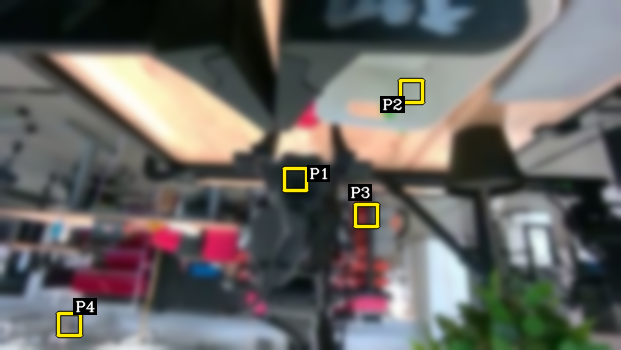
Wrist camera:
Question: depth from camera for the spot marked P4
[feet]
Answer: Looks like 11.8 ft.

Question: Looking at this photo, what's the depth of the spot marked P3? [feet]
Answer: Around 6.8 ft.

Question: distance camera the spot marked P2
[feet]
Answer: Its depth is about 1.1 ft.

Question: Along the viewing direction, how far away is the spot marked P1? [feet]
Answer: Close to 1.2 ft.

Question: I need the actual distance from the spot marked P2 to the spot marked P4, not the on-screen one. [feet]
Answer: The distance is about 15.3 ft.

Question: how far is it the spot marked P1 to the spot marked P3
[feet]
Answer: About 5.8 ft apart.

